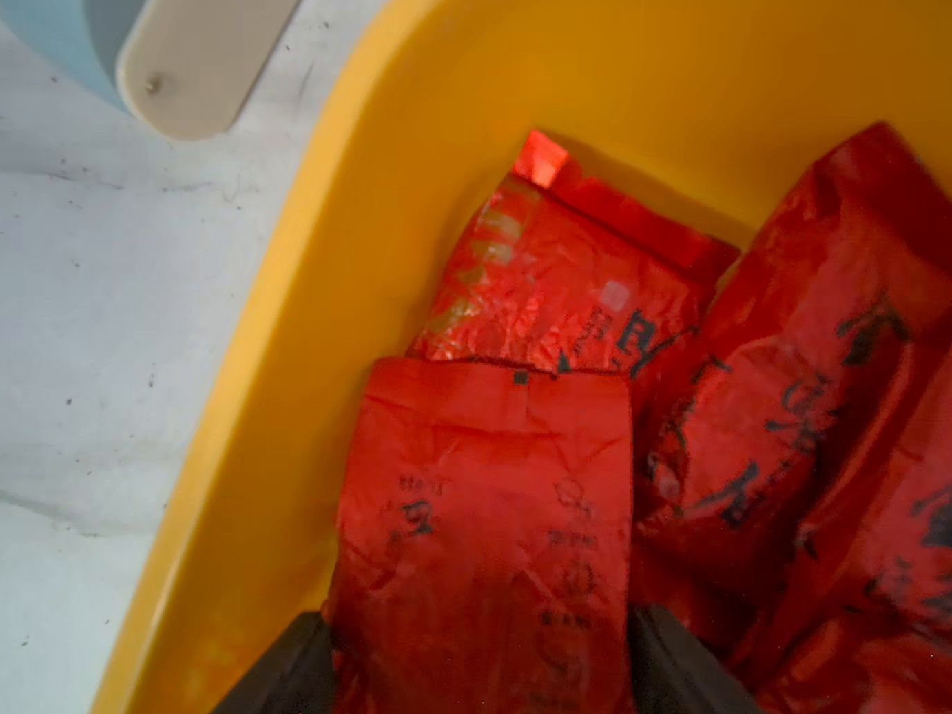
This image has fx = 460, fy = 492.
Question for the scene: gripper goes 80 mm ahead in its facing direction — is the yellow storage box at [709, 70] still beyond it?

No.

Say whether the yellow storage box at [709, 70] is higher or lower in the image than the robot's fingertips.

Higher.

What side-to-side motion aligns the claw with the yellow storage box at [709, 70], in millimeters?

right: 42

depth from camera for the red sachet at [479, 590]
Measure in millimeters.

84

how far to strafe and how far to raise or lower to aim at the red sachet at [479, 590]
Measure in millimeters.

left: 0, then up: 17

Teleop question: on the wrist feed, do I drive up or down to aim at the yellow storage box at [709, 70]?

up

